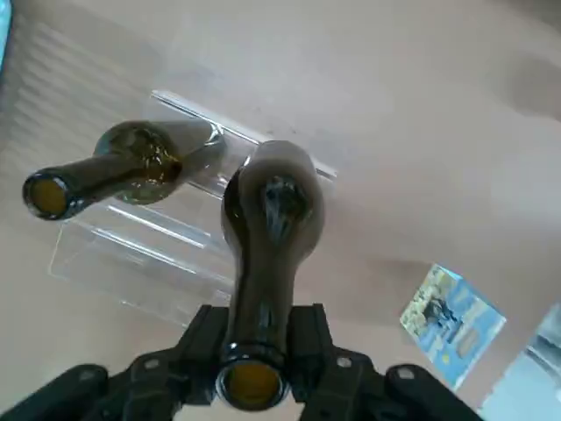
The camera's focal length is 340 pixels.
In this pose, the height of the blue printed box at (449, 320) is 15.0 centimetres.
